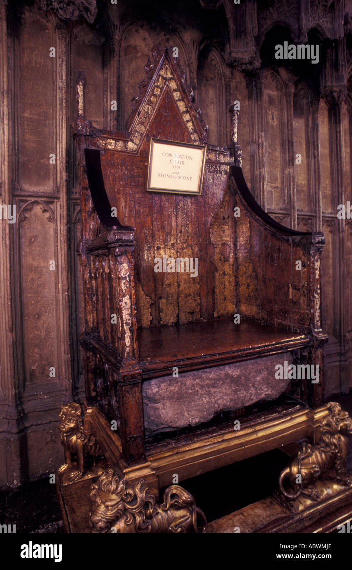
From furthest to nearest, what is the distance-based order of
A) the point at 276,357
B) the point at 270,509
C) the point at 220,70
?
the point at 220,70
the point at 276,357
the point at 270,509

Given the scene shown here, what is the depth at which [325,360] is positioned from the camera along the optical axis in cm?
389

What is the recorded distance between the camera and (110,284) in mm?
1467

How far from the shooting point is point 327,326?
4035 mm

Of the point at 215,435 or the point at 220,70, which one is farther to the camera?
the point at 220,70

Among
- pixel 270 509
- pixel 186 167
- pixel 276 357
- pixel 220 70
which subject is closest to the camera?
pixel 270 509

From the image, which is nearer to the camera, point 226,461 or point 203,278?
point 226,461

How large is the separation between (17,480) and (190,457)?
1691 millimetres

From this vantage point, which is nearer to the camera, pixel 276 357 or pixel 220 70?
pixel 276 357

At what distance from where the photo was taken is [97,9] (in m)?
2.71

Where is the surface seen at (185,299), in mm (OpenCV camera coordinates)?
(74, 108, 2371)

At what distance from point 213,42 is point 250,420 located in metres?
3.71

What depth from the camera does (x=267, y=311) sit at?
223cm

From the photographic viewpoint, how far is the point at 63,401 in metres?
2.60

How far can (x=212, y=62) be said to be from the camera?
11.1 feet

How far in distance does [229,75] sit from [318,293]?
280 cm

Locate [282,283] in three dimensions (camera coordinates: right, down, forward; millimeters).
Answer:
(712, -12, 2072)

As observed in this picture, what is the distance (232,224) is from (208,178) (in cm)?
42

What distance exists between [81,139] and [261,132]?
2304 mm

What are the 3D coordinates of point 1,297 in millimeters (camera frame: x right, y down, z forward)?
(-1369, 98, 2430)

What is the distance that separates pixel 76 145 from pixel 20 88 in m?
1.01

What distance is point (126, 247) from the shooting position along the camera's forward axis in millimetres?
1334

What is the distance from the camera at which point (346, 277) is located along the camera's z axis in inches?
162
